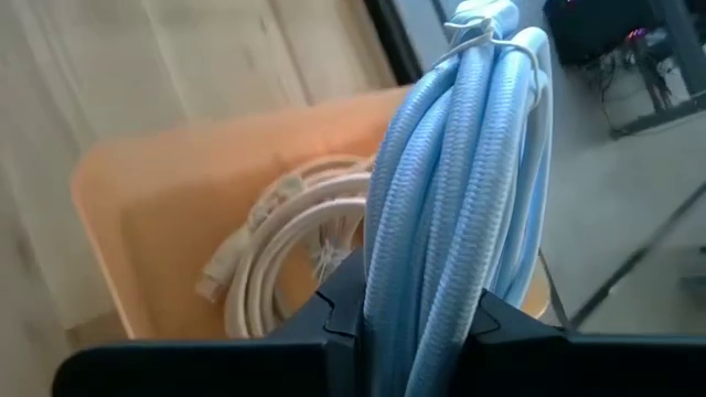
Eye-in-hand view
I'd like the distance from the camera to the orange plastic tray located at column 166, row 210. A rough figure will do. approx. 21 cm
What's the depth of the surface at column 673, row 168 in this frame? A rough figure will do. approx. 294 cm
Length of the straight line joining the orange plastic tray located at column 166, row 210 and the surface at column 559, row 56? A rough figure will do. approx. 272 cm
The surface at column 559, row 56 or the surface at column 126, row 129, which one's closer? the surface at column 126, row 129
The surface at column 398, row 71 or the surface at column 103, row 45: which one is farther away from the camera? the surface at column 398, row 71
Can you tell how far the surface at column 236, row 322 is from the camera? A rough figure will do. approx. 19 cm
